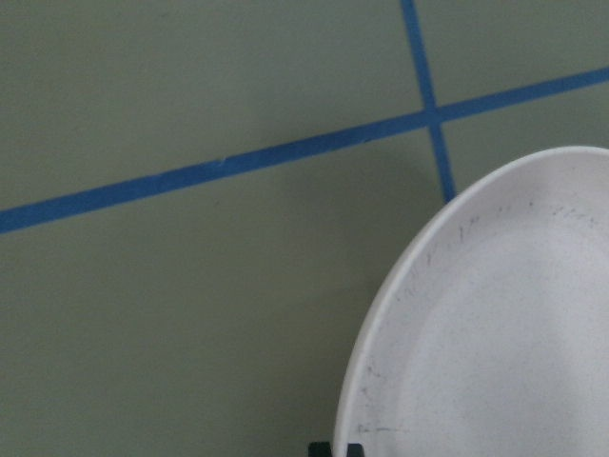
(1) Which of the two, the point at (357, 355) or the point at (347, 191), is further from the camera?
Solution: the point at (347, 191)
(2) Which of the two, the point at (396, 436) or the point at (181, 48), is further from the camera?
Solution: the point at (181, 48)
(3) Along the viewing direction, how far away is the point at (74, 279)? I need it in inches.
Solution: 8.1 inches
(4) what is distance of the point at (60, 17) to the camera
I need it in inches.
Solution: 8.1 inches
(5) Let me know the depth of the point at (20, 51). I need it in inches.
Solution: 7.9 inches
(6) Estimate, in the real 3D scene, the distance from the point at (74, 279) to the point at (60, 17). I need it in inches.
Solution: 4.8 inches
(7) what is distance between the point at (396, 436) and the point at (20, 51)
I need it in inches.
Solution: 9.3 inches
